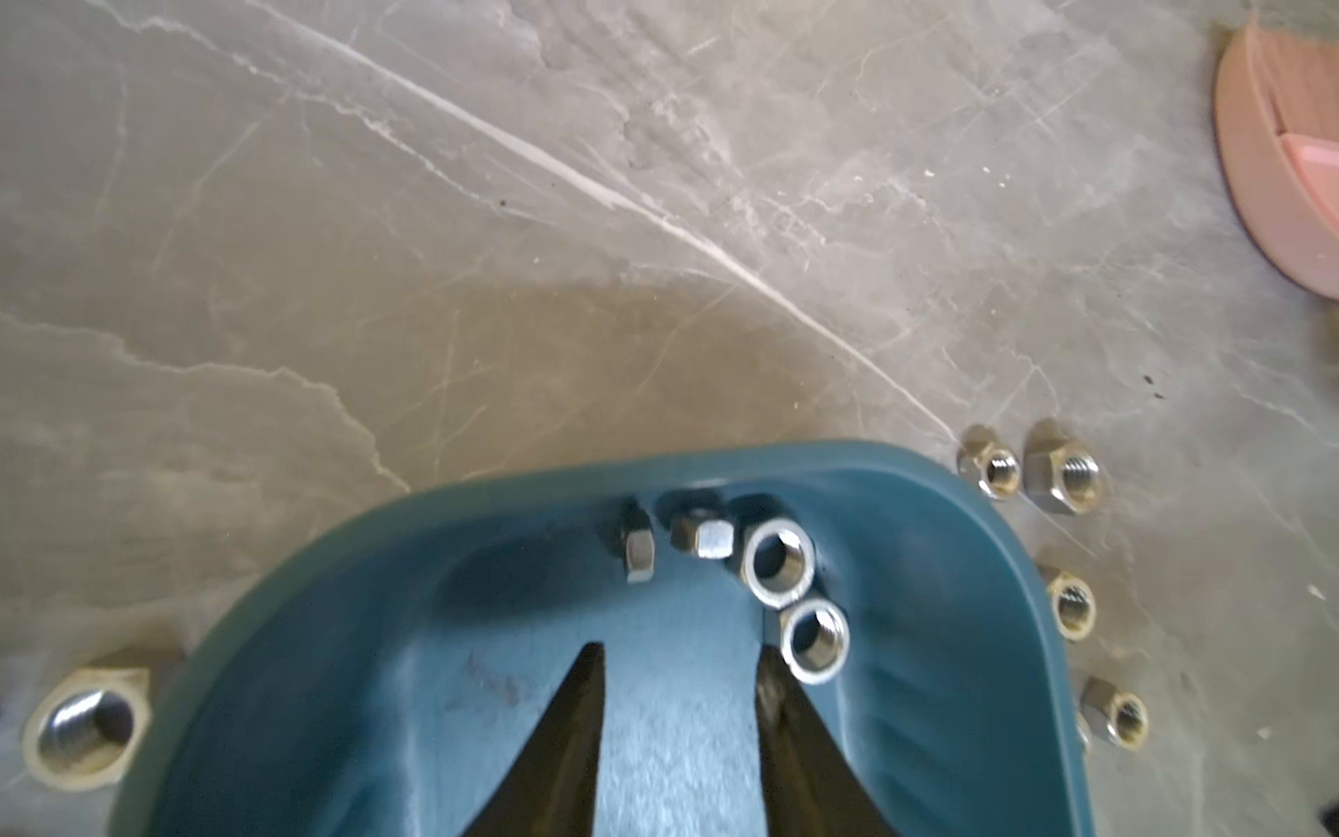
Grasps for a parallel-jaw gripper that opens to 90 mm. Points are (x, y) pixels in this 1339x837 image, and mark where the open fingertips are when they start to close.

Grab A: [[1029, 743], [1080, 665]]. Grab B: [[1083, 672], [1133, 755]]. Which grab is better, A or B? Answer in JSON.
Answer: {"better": "B", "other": "misses"}

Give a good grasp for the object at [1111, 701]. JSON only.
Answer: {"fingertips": [[1098, 771], [1120, 655]]}

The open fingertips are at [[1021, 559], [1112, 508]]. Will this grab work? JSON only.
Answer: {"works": false, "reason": "slips"}

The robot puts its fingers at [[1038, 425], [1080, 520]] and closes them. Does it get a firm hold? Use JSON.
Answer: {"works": true}

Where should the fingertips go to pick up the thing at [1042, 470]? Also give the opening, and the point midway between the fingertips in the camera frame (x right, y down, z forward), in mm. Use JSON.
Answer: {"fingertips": [[1047, 410], [1056, 543]], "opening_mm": 48, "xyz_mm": [148, 26, 182]}

